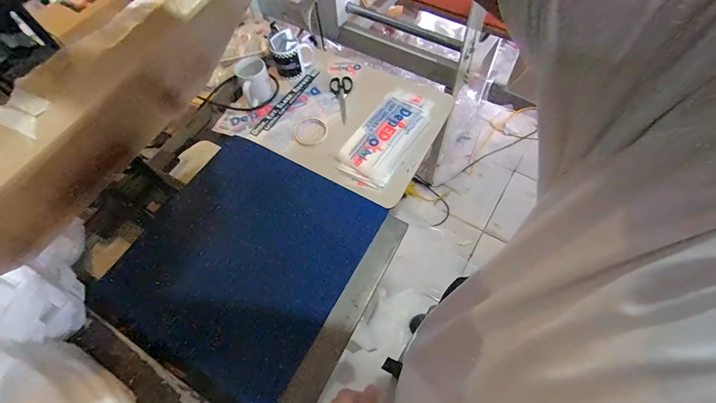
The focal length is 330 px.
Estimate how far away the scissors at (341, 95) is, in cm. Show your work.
Edges: (351, 78), (342, 124)
Physical span parallel to the image plane ~ 13.4 cm
Span in pixels = sqrt((351 - 342)**2 + (124 - 78)**2) = 47 px
Depth = focal length * physical span / span in pixels = 330 * 13.4 / 47 = 94.1 cm
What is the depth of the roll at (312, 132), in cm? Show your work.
Edges: (293, 132), (327, 132)
Physical span parallel to the image plane ~ 9.1 cm
Span in pixels = 327 - 293 = 34 px
Depth = focal length * physical span / span in pixels = 330 * 9.1 / 34 = 88.3 cm
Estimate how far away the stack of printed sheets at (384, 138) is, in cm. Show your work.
Edges: (412, 92), (355, 178)
Physical span parallel to the image plane ~ 26.8 cm
Span in pixels = sqrt((412 - 355)**2 + (178 - 92)**2) = 103 px
Depth = focal length * physical span / span in pixels = 330 * 26.8 / 103 = 85.9 cm
